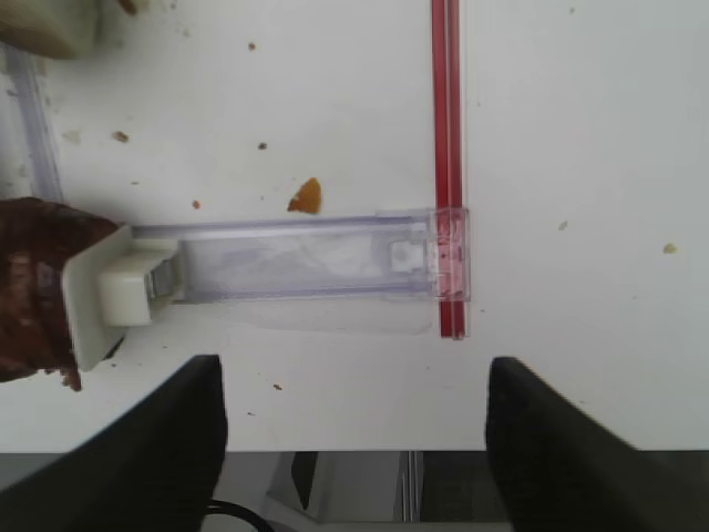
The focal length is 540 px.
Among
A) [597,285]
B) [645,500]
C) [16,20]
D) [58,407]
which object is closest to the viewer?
[645,500]

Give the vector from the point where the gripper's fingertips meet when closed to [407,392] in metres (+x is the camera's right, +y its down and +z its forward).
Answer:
(0.022, 0.031, 0.124)

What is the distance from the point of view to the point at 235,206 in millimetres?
223

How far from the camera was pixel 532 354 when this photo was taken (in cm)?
23.3

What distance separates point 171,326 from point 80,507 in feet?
0.60

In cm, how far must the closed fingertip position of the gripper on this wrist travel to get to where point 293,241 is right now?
11.5

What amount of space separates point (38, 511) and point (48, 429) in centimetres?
23.3

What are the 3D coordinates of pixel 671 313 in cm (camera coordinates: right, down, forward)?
(12.9, 2.6, 22.4)

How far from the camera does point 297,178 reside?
218 millimetres

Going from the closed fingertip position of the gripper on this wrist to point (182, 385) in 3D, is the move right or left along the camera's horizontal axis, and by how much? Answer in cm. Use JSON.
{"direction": "left", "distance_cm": 3.3}

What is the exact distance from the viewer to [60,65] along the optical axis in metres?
0.21

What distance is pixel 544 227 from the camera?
0.712 ft

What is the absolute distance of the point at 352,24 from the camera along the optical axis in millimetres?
200

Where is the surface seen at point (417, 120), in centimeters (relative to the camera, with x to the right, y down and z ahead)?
(2.3, -5.0, 20.8)

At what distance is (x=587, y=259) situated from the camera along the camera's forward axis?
220mm

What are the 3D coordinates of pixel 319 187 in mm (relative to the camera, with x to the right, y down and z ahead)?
(-15, -25, 218)

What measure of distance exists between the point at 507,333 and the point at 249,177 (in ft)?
0.41

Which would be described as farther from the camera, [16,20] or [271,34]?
[271,34]

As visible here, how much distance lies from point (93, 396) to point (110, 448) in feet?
0.65

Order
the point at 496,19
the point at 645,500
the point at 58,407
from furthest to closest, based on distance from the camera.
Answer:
the point at 58,407 → the point at 496,19 → the point at 645,500

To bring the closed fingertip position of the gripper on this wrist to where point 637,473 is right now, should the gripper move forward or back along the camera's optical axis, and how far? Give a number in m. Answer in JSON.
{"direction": "back", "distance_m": 0.045}

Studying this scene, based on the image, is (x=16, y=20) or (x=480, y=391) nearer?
(x=16, y=20)

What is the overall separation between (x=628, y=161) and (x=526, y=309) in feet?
0.23

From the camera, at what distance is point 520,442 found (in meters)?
0.10

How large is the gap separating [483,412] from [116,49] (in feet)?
0.70

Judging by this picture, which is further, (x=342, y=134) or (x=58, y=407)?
(x=58, y=407)

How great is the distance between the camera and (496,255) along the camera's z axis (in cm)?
22.2
